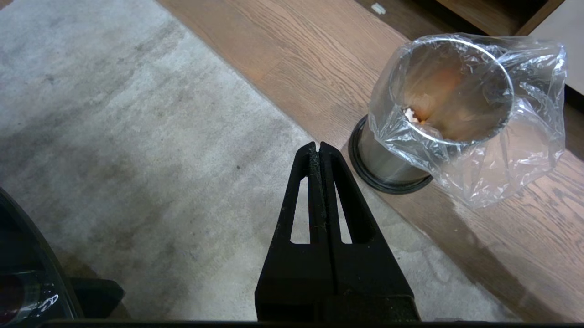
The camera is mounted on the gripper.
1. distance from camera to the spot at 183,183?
roughly 770mm
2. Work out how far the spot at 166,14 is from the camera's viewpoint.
roughly 934mm
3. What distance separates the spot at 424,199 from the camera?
roughly 739mm
